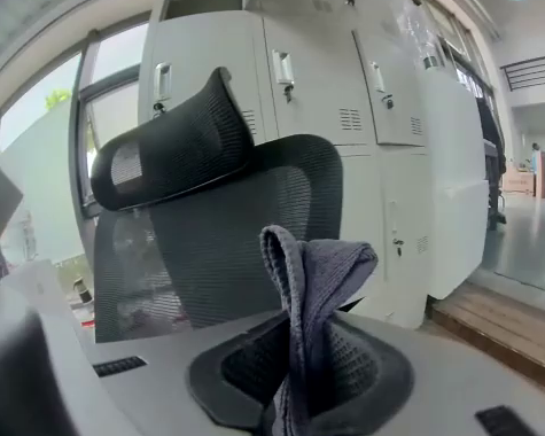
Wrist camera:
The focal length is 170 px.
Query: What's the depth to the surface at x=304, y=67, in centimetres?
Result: 38.7 centimetres
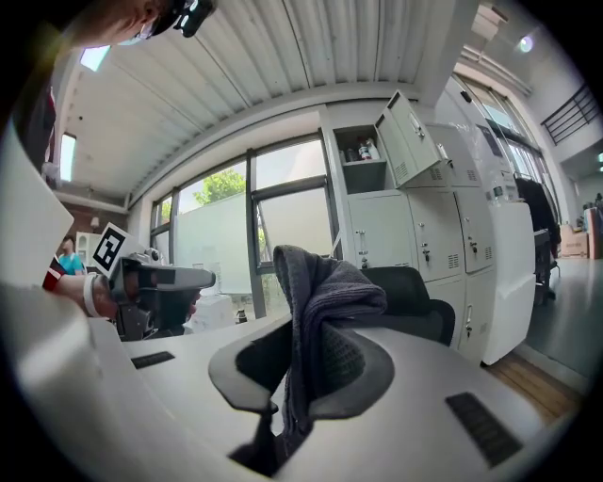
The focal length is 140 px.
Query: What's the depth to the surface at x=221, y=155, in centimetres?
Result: 166.9 centimetres
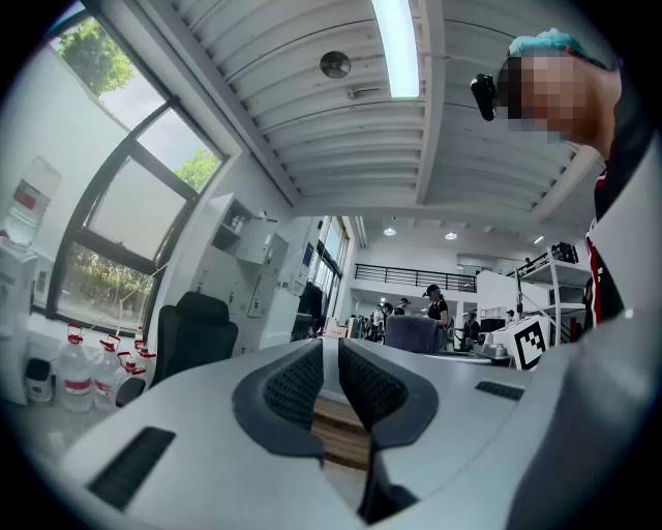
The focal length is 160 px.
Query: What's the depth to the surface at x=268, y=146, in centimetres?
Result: 171.0 centimetres
